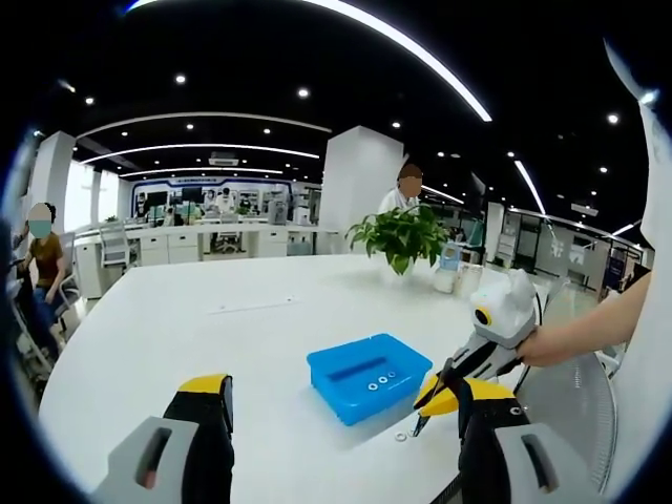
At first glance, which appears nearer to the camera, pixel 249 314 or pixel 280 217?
pixel 249 314

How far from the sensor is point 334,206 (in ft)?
11.157

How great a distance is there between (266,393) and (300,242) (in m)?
3.930

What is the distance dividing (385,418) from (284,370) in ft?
0.613

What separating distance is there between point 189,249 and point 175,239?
209mm

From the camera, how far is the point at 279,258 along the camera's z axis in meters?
1.115

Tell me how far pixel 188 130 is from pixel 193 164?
71.86 inches

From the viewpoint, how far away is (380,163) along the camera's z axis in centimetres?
307.4

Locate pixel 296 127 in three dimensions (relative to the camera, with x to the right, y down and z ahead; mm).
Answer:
(-1013, -2832, 3570)

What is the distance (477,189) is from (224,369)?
228.3cm

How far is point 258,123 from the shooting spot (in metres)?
3.221

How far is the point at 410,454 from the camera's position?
0.651 ft

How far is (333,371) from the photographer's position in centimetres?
34.3

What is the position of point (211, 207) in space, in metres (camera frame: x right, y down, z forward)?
(-3.403, -1.613, 4.568)

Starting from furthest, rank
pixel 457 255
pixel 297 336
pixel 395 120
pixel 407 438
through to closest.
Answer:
pixel 395 120
pixel 457 255
pixel 297 336
pixel 407 438

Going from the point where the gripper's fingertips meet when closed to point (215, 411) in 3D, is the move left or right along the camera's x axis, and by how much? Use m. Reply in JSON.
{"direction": "left", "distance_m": 0.056}

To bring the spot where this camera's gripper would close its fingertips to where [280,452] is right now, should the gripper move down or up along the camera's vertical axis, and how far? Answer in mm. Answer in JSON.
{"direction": "down", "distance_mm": 155}

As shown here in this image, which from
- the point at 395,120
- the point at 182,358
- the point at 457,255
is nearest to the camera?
the point at 182,358

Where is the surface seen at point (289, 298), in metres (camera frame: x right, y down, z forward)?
(-0.176, 0.079, 0.641)

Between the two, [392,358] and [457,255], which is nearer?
[392,358]

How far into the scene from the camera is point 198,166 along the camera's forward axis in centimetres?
437.1

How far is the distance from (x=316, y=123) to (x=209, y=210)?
3391mm

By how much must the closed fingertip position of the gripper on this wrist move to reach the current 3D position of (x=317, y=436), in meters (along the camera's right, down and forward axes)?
(-0.043, 0.150, 0.107)

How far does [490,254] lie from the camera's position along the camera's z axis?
16.403 ft

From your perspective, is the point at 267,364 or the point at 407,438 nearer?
the point at 407,438

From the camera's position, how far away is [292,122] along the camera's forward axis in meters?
3.118

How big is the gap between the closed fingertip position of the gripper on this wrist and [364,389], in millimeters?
241
